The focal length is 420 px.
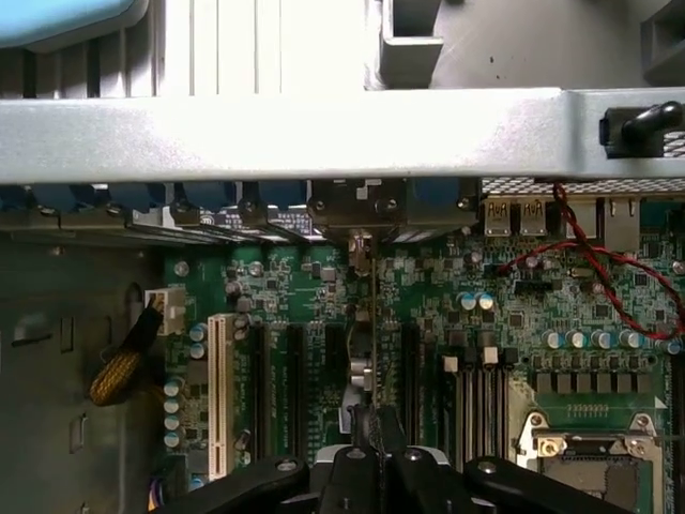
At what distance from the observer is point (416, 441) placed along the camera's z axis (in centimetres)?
22.6

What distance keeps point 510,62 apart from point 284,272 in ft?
0.585

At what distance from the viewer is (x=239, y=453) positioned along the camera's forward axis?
0.231 m

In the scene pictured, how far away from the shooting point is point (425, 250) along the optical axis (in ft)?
0.756

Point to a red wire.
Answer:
[599, 269]

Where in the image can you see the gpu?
[366, 322]

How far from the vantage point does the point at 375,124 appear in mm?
80

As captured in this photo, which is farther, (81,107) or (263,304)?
(263,304)

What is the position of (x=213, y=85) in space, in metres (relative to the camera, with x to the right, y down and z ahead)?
(-0.077, -0.106, 0.252)

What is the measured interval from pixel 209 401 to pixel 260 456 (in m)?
0.043

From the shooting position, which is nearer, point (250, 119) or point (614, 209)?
point (250, 119)

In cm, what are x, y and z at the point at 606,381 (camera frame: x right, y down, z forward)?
(13.8, 6.3, 21.8)

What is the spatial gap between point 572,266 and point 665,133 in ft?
0.543

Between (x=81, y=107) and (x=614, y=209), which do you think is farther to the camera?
(x=614, y=209)

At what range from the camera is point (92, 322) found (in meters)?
0.186

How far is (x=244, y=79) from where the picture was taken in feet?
0.823

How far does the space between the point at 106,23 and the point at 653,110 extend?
0.879ft

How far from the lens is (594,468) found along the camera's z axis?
223 mm

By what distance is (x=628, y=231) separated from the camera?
0.646 ft
